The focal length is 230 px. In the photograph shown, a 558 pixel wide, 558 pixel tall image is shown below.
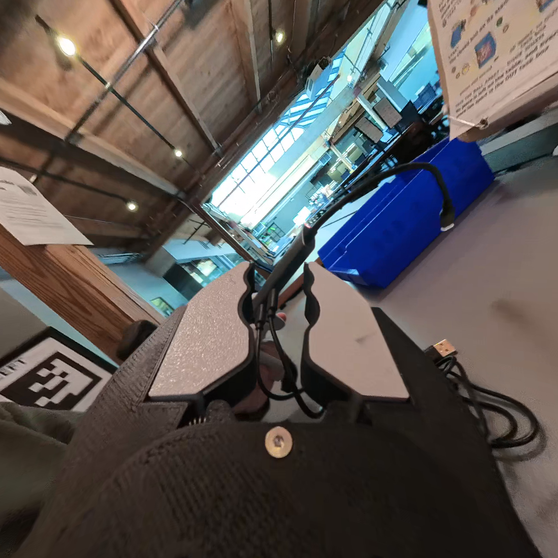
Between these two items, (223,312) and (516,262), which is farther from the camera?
(516,262)

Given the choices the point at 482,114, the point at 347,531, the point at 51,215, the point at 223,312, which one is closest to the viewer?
the point at 347,531

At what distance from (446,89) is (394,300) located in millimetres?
314

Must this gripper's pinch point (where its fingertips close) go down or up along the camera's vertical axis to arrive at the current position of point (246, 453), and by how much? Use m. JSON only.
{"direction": "down", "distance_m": 0.044}

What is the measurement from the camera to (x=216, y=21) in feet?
9.878

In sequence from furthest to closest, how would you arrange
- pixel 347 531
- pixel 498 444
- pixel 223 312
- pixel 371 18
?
pixel 371 18
pixel 498 444
pixel 223 312
pixel 347 531

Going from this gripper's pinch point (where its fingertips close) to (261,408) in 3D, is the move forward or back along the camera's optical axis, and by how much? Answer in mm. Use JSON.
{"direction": "forward", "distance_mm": 143}

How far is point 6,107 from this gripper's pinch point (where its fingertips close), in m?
3.020

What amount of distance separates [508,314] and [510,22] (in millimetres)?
307

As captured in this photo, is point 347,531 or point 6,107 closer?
point 347,531

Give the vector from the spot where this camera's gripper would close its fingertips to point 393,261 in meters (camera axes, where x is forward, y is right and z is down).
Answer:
(0.249, 0.193, -0.021)

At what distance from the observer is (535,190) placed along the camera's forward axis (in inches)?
11.62

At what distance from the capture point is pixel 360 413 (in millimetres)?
64

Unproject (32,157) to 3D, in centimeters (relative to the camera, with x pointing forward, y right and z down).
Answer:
(252.6, -265.7, -130.9)

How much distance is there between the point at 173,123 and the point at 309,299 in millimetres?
4741

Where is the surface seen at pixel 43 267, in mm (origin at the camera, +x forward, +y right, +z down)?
(828, -833, -40)

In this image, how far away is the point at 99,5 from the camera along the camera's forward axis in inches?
80.37

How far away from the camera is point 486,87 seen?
0.283m

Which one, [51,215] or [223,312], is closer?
[223,312]

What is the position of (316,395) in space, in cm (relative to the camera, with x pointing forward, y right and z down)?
(7.5, 1.2, 3.7)

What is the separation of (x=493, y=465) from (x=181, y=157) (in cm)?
553.2

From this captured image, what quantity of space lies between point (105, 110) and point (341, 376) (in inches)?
156.28

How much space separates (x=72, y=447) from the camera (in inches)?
2.06

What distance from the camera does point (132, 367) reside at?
69mm

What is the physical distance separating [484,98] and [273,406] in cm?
51.5

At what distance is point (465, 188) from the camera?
38.9 centimetres

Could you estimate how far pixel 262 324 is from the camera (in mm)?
188
